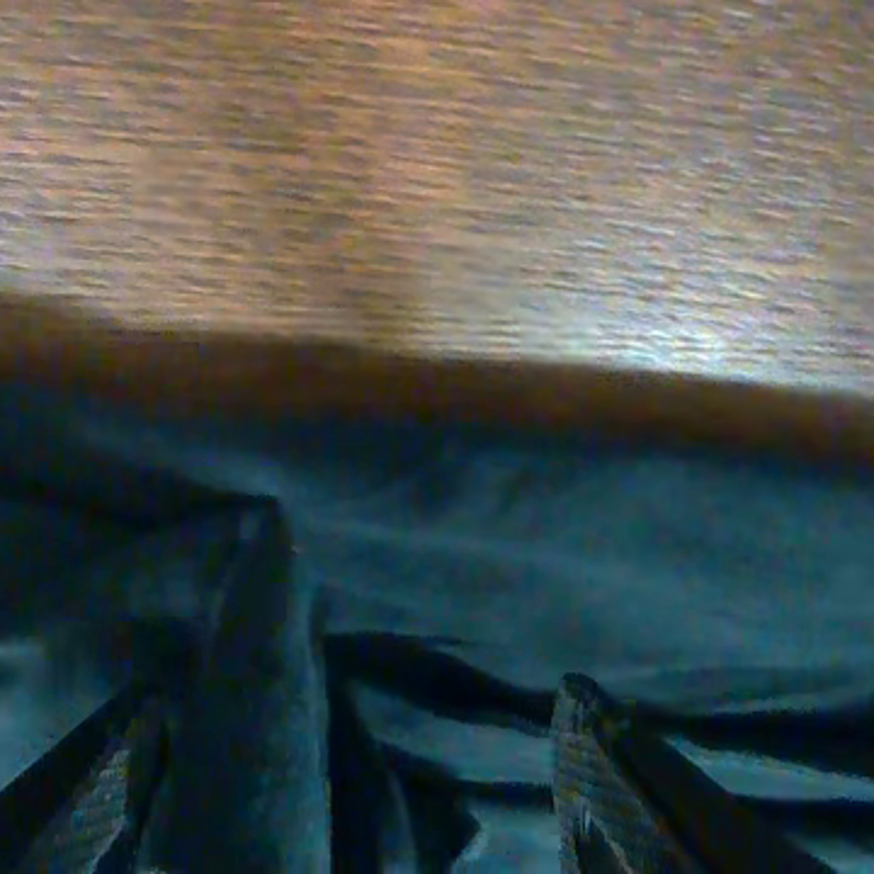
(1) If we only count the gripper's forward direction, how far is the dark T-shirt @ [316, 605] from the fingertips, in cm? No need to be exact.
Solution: About 3 cm.
